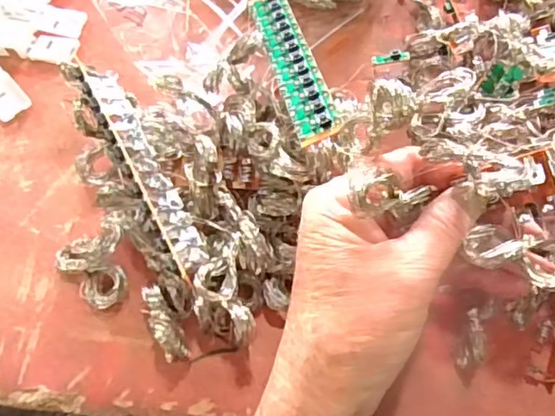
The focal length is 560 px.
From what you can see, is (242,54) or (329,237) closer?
(329,237)

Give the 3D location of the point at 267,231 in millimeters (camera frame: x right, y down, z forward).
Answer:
(-3, 11, 279)

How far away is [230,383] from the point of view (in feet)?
0.884

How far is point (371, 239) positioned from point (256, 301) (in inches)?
3.16

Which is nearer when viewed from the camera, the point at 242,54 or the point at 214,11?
the point at 242,54

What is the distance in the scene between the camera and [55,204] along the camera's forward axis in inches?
12.71

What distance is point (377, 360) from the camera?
0.668 ft

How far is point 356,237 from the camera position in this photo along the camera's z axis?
21.6cm

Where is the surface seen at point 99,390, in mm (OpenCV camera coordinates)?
(-80, 83, 275)

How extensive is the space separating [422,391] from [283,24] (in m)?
0.201

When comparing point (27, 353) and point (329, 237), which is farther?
point (27, 353)

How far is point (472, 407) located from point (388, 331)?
8.1 centimetres

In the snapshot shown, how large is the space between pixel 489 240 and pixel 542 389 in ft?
0.276

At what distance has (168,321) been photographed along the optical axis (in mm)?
263

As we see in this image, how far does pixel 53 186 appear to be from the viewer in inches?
12.95

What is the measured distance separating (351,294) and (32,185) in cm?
21.1

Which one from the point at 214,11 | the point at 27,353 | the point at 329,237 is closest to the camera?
the point at 329,237

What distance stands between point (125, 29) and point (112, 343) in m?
0.189

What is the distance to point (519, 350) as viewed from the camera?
258 millimetres

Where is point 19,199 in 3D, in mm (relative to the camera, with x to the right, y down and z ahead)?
(-141, -6, 328)

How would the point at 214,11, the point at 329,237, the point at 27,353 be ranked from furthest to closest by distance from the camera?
1. the point at 214,11
2. the point at 27,353
3. the point at 329,237

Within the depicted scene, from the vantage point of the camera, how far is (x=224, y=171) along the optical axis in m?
0.293

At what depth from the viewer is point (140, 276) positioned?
0.984 feet
